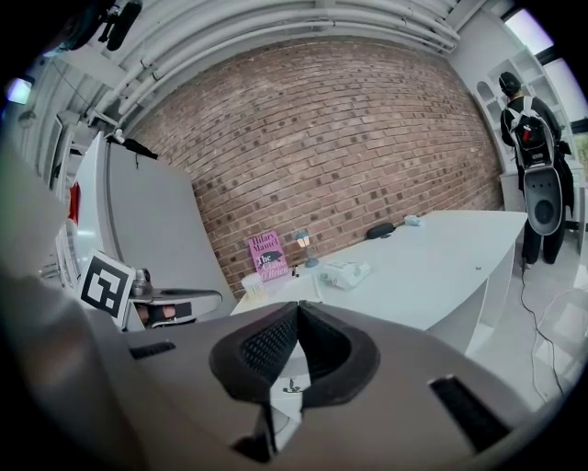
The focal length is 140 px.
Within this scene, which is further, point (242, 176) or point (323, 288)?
point (242, 176)

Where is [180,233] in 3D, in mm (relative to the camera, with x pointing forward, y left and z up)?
(518, 536, 0)

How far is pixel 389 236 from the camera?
25.54 inches

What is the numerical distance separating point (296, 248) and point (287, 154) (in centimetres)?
53.4

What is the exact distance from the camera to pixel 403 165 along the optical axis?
71.0 cm

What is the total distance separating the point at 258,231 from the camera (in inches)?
30.03

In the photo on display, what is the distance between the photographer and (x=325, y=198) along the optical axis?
740 mm

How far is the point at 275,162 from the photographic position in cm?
71.9

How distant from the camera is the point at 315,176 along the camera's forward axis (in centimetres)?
72.7

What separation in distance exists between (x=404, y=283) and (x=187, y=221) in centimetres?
90.4

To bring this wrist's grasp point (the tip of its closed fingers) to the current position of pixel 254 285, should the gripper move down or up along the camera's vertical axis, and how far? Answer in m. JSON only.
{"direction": "down", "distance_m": 0.086}

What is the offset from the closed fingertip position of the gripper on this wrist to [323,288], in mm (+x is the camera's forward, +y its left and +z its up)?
(342, -91, -134)

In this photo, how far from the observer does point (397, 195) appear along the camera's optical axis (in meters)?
0.733

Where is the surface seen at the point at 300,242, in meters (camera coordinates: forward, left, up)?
(0.670, -0.010, -0.045)

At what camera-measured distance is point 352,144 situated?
70.3cm

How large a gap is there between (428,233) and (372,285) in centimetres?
41.0

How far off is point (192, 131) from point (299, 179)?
841 millimetres

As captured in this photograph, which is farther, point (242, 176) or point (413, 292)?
point (242, 176)

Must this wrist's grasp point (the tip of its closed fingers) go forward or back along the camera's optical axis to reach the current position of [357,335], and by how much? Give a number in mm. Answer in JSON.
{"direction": "back", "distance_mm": 50}

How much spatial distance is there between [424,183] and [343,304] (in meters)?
0.981

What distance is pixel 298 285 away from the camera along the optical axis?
38.2 cm

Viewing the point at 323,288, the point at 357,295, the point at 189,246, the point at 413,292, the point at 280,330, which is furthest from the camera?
the point at 189,246

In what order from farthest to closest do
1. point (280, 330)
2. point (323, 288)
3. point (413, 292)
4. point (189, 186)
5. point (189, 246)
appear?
point (189, 186) → point (189, 246) → point (323, 288) → point (413, 292) → point (280, 330)

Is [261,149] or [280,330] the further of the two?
[261,149]

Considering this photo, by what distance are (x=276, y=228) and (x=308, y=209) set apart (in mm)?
206

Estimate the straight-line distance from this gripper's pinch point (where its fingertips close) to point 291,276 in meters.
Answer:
0.558

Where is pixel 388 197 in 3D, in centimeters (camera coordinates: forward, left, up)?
(73.5, -53.3, 21.4)
